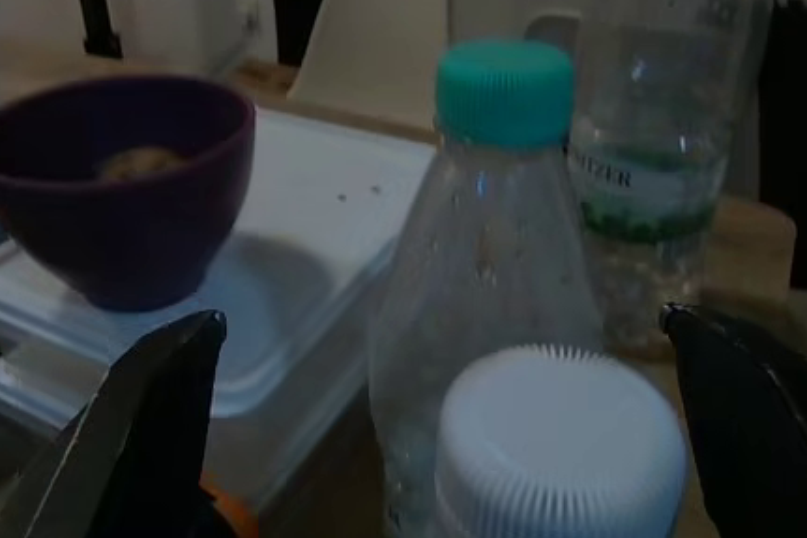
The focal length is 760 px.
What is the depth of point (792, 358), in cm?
8.6
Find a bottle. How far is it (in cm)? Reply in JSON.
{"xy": [674, 21], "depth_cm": 28.5}
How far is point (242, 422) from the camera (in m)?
0.26
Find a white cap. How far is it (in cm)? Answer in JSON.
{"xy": [562, 447], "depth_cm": 8.5}
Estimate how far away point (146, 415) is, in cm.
8.1
